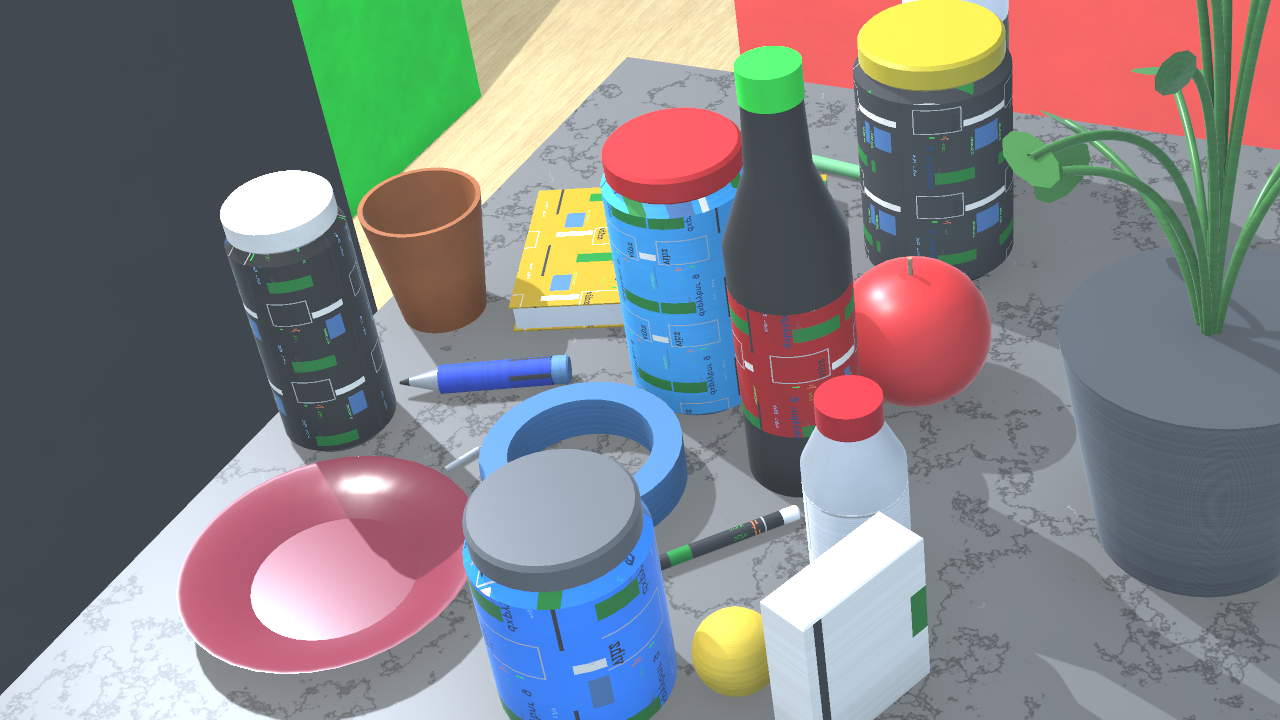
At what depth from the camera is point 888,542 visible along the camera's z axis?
75.6 centimetres

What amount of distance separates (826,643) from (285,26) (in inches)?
34.48

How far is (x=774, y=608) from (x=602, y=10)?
2.551 m

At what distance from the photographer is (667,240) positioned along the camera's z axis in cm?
89.4

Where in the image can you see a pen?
(729, 537)

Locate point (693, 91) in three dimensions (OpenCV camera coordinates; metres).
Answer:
(0.037, -0.185, 1.244)

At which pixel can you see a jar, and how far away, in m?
(308, 309), 0.922 m

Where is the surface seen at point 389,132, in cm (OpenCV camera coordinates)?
(-38.5, -35.0, 278.2)

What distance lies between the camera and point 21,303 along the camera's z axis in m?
1.254

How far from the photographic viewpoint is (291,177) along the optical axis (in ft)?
3.056

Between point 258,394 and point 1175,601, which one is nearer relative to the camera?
point 1175,601

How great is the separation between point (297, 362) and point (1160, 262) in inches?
17.10

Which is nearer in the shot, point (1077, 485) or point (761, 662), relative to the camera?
point (761, 662)

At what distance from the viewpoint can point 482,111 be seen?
295.4 centimetres

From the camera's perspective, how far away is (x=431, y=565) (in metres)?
0.894

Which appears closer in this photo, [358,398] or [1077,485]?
[1077,485]

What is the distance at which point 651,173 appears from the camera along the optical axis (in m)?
0.882

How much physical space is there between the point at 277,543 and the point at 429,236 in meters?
0.194

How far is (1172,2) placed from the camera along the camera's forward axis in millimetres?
1278
